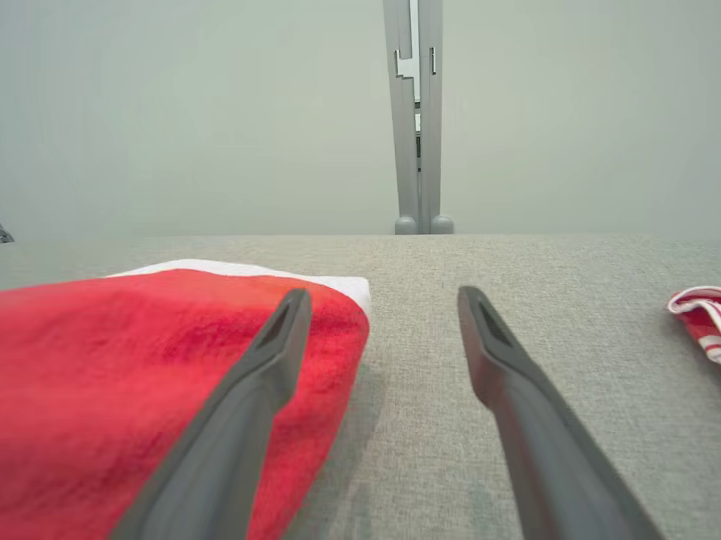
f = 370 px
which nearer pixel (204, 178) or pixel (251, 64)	pixel (251, 64)
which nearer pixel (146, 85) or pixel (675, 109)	pixel (675, 109)
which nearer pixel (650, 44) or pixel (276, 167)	pixel (650, 44)
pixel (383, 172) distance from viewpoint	24 in
